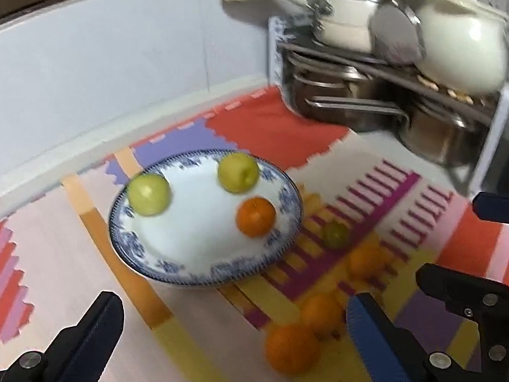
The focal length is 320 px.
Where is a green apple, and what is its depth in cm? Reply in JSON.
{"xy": [237, 168], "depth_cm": 35.7}
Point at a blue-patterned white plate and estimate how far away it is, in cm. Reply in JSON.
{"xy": [191, 245], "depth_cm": 32.6}
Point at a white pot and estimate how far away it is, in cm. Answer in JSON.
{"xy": [463, 33], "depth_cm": 25.4}
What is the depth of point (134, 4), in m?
0.348
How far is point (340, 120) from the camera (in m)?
0.472
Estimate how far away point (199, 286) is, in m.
0.277
